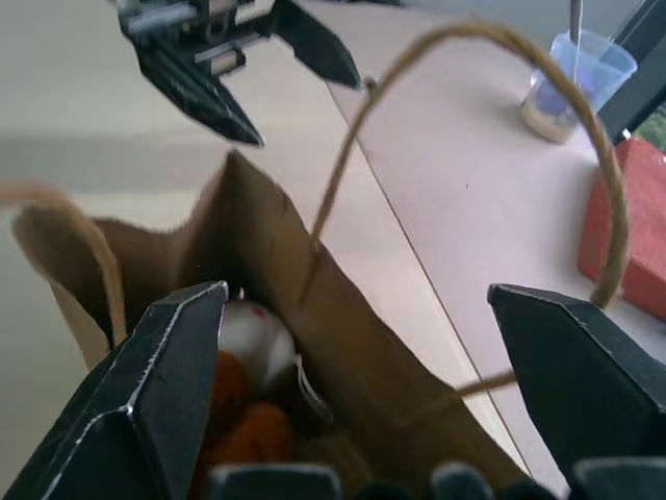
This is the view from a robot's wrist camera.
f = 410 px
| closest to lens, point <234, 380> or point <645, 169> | point <234, 380> |
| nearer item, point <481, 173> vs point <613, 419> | point <613, 419> |
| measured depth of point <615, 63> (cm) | 51.5 |
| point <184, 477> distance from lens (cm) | 7.0 |
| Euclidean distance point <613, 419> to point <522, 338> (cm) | 2.7 |
